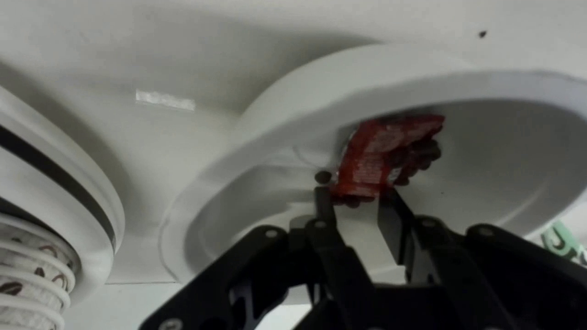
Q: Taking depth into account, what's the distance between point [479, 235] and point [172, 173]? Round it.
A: ~13 centimeters
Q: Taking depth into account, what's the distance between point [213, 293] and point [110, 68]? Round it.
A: ~8 centimeters
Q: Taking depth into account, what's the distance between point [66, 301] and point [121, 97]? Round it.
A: ~10 centimeters
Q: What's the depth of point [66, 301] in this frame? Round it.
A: ~15 centimeters
